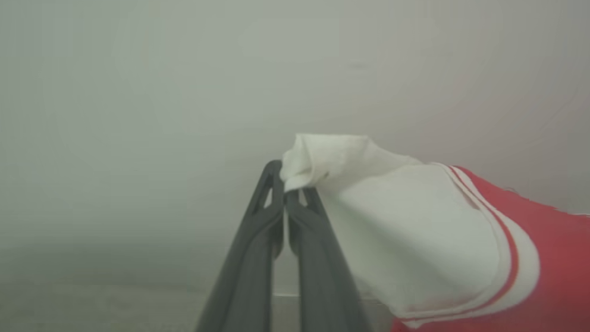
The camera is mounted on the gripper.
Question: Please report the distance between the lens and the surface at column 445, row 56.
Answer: 0.252 metres.

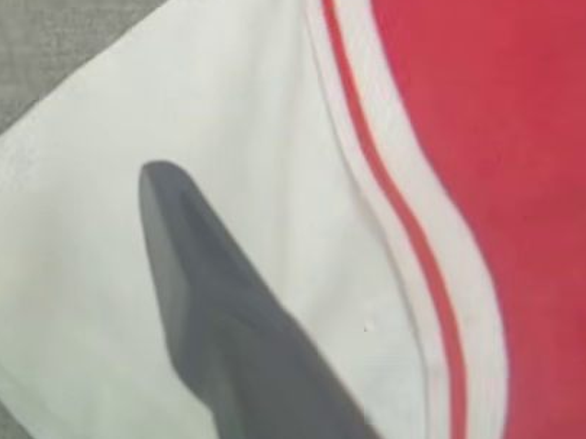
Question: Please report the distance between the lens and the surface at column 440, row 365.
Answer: 0.174 metres.

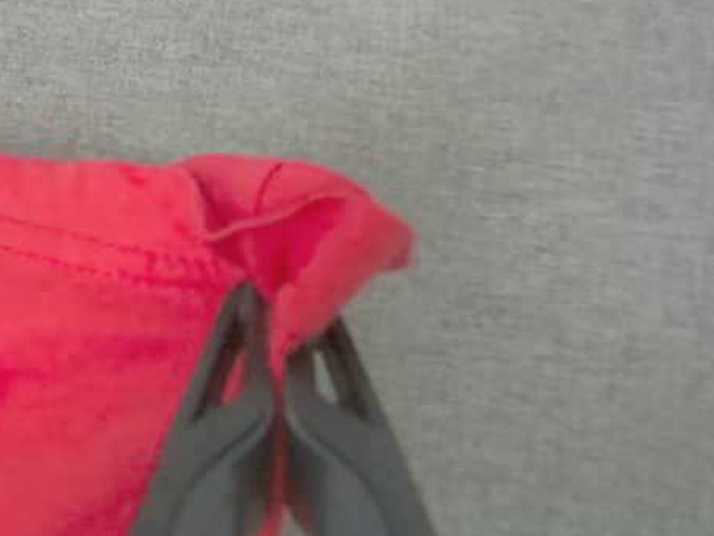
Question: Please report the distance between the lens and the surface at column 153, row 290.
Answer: 0.169 metres.

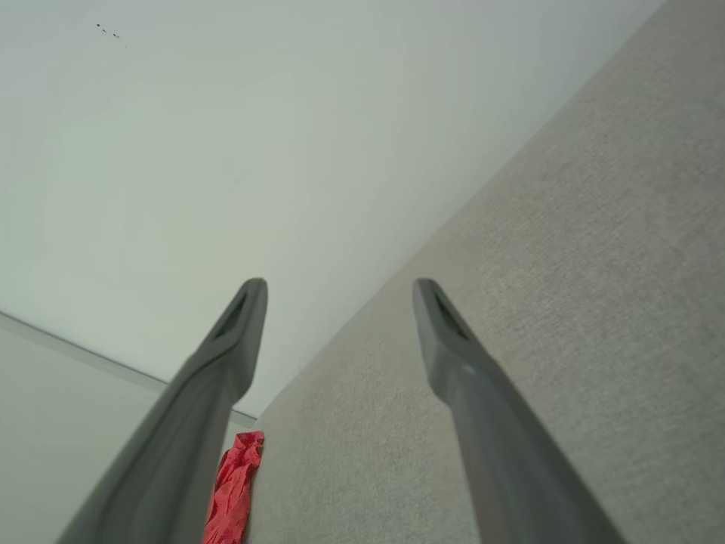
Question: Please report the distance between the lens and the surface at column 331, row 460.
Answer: 0.361 metres.

